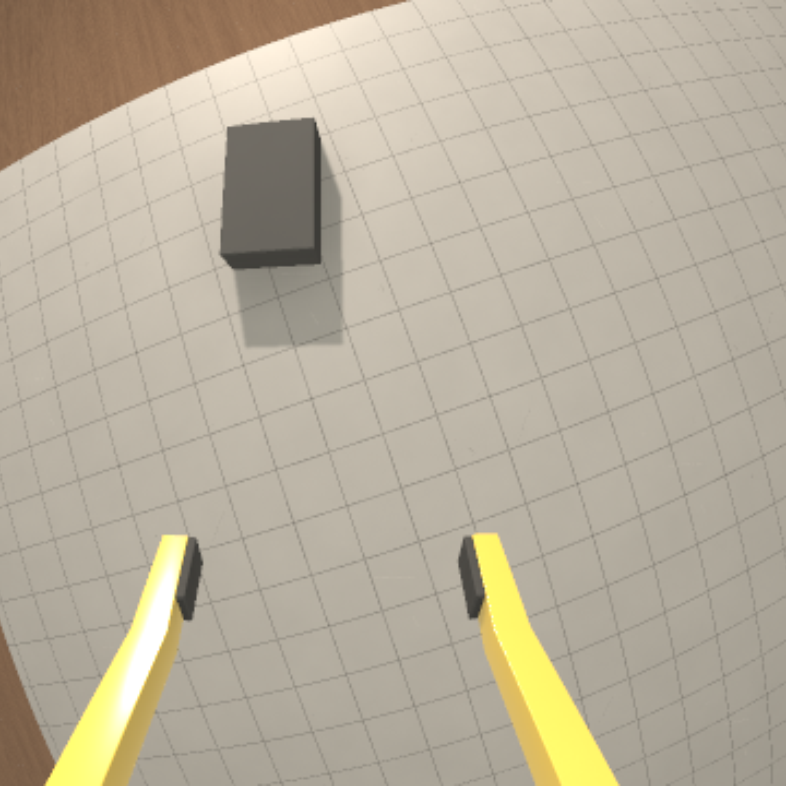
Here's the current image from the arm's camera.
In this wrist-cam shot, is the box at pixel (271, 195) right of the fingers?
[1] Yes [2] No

[2] No

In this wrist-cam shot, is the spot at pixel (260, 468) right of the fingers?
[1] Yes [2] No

[2] No

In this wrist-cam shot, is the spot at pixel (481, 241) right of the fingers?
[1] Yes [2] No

[1] Yes

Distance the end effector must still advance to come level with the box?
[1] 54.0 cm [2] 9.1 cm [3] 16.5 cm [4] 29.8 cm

[4] 29.8 cm

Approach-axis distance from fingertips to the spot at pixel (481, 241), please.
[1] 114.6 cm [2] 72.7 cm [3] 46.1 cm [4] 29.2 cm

[4] 29.2 cm

